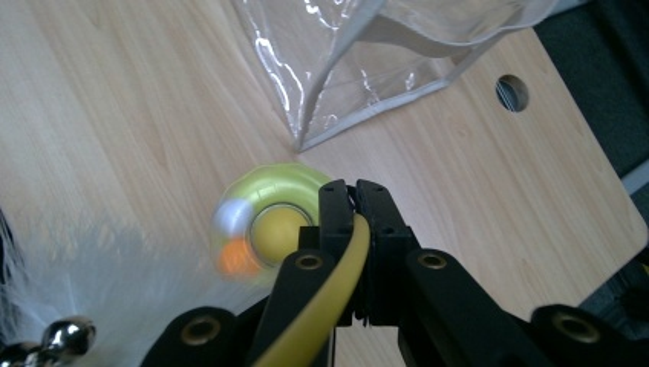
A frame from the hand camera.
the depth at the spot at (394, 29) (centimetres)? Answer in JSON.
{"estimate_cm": 18}
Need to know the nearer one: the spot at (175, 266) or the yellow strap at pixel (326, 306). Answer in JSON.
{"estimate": "yellow strap at pixel (326, 306)"}
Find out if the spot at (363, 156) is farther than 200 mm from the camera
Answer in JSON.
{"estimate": true}
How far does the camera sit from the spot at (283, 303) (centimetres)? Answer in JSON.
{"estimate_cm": 6}
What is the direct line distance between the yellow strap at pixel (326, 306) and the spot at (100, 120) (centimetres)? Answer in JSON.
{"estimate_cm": 31}
